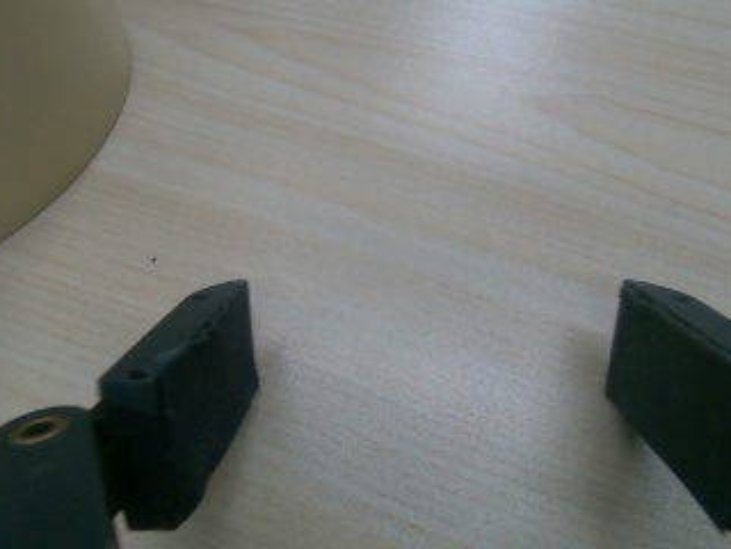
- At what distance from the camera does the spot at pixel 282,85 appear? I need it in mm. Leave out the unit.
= 146
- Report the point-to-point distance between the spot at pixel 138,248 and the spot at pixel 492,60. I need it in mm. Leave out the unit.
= 113
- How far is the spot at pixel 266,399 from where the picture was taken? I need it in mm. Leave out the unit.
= 105
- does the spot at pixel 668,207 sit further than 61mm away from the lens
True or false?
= True.
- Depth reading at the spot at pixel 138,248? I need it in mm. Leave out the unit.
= 123
